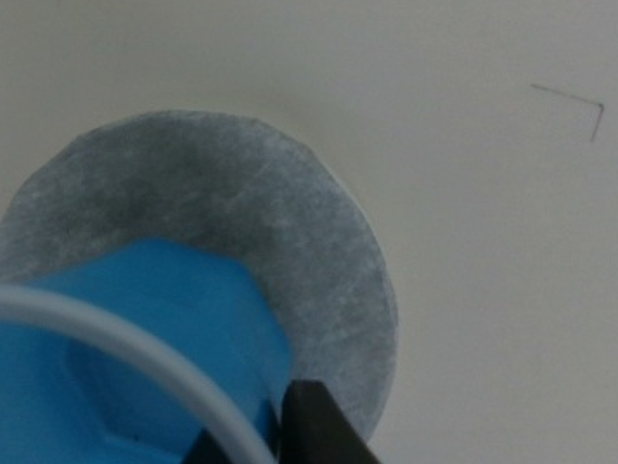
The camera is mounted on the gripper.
Q: How far is the spot at <379, 199> from where the picture was taken (centimeters)? Number only.
A: 15.7
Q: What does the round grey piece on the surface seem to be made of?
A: It looks like felt or a similar soft, fibrous fabric.
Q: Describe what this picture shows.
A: A blue cup with a pale rim is seen up close above a round, mottled grey mat on a plain light surface, with dark gripper tips at the bottom edge.
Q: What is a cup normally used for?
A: Holding drinks
